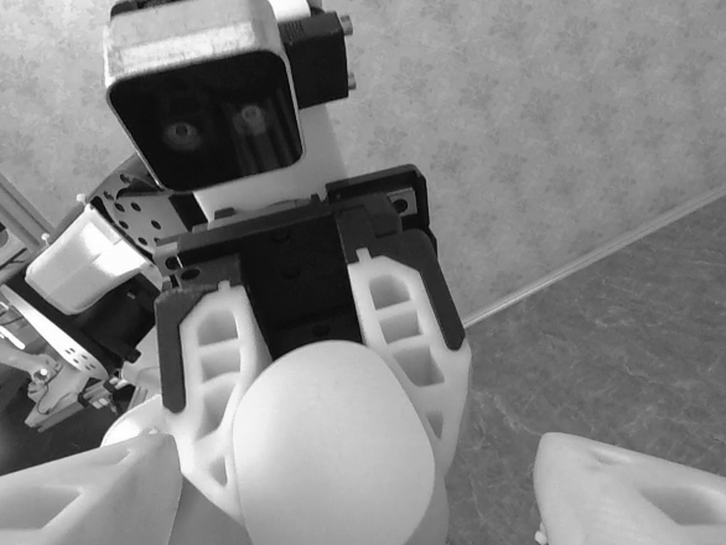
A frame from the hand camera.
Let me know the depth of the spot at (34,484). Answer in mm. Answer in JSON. {"result_mm": 70}
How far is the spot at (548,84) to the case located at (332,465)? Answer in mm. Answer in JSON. {"result_mm": 699}
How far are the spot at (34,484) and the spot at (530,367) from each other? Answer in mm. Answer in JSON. {"result_mm": 614}
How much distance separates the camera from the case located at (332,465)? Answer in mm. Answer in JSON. {"result_mm": 94}
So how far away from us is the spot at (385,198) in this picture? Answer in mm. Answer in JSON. {"result_mm": 156}
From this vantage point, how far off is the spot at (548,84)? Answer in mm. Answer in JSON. {"result_mm": 670}
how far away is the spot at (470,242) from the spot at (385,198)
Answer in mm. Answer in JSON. {"result_mm": 637}
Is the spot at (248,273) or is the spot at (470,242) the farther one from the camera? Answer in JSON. {"result": "spot at (470,242)"}
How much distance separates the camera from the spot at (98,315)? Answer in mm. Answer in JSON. {"result_mm": 419}
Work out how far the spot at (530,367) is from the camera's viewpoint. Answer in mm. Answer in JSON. {"result_mm": 618}
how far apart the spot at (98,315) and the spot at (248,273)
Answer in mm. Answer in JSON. {"result_mm": 328}
